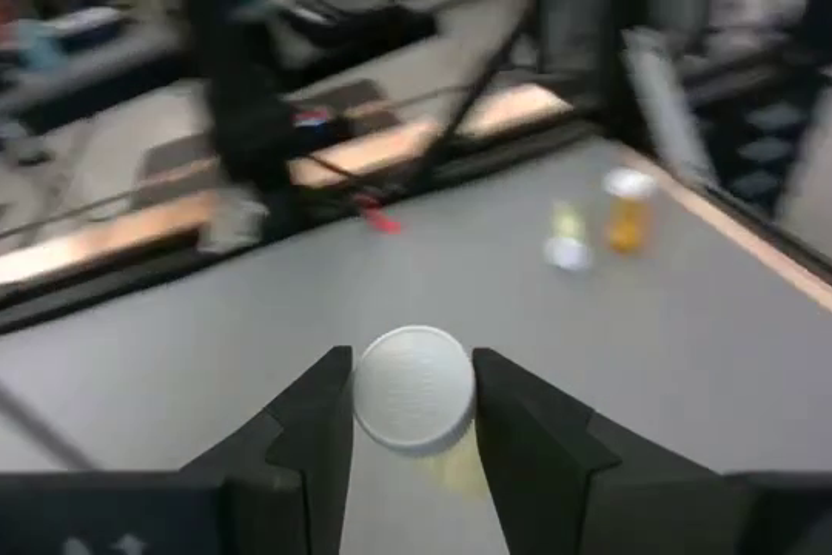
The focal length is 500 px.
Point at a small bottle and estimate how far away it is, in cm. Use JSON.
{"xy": [629, 184], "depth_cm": 36.8}
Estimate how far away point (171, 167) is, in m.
2.709
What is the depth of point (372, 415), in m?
0.098
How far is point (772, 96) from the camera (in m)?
0.514
